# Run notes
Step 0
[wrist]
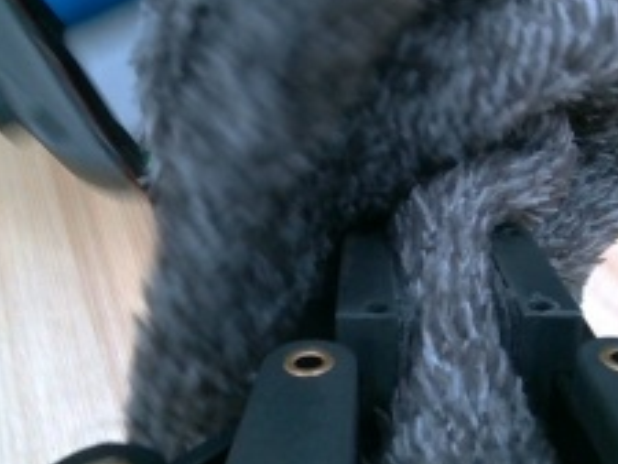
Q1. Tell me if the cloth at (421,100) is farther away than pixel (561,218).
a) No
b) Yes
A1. a

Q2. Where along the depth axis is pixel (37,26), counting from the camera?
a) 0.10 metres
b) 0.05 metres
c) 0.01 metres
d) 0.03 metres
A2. a

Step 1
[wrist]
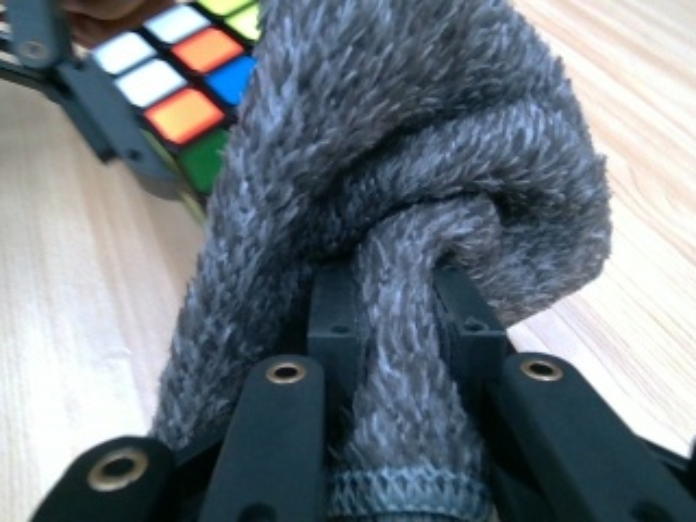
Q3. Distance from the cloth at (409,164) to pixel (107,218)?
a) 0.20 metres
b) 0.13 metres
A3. a

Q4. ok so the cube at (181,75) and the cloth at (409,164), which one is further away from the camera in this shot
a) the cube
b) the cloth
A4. a

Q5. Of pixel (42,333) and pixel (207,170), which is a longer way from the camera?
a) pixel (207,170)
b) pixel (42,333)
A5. b

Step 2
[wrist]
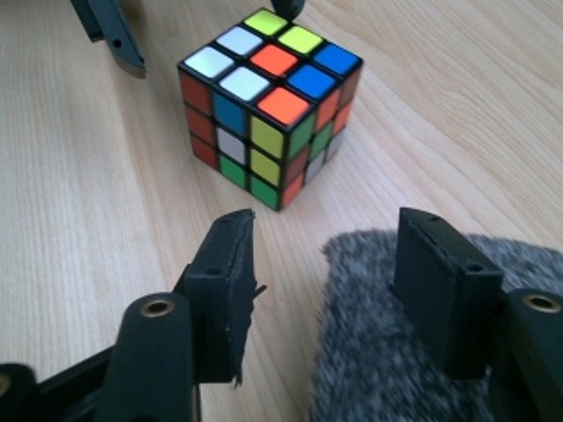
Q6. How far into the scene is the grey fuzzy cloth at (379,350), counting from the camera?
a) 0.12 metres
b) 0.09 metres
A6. a

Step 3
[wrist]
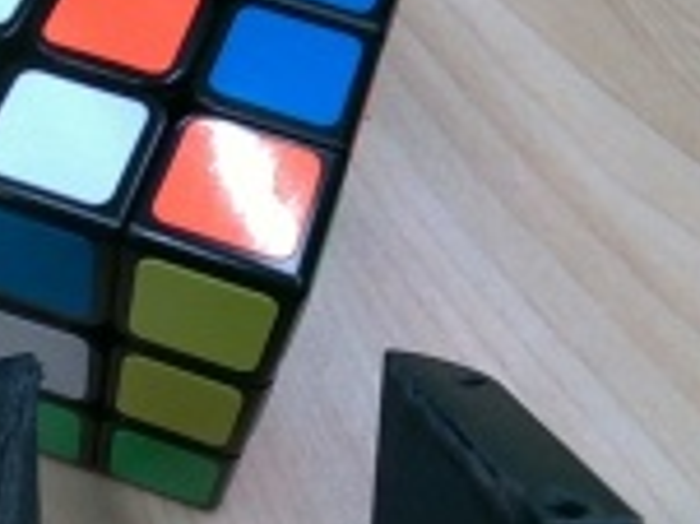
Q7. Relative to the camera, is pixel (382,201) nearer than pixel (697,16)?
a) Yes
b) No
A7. a

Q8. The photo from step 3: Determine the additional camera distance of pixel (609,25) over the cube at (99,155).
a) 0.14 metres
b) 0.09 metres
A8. a

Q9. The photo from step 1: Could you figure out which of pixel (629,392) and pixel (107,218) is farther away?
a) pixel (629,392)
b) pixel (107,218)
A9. b

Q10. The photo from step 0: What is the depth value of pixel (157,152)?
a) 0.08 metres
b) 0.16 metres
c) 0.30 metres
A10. a

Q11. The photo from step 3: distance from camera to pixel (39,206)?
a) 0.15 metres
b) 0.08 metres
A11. b

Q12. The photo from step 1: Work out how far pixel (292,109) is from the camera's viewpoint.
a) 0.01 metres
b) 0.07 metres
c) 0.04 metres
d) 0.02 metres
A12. b

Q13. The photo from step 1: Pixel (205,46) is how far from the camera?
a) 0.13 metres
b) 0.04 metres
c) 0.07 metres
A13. a

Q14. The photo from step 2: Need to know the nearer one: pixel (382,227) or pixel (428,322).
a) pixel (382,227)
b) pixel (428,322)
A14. b

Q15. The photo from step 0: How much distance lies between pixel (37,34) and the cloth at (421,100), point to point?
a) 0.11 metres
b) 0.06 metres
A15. b

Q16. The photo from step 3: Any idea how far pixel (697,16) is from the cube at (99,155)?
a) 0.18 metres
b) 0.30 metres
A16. a

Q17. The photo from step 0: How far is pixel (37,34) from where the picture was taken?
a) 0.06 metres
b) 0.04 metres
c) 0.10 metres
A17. c

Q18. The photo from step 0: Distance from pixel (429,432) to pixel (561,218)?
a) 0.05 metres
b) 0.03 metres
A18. a

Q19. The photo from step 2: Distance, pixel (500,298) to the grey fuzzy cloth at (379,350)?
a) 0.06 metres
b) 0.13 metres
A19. a

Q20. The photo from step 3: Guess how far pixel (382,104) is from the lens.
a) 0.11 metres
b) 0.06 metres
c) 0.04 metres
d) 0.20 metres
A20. d

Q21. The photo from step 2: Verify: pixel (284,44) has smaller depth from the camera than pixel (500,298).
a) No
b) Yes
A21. a

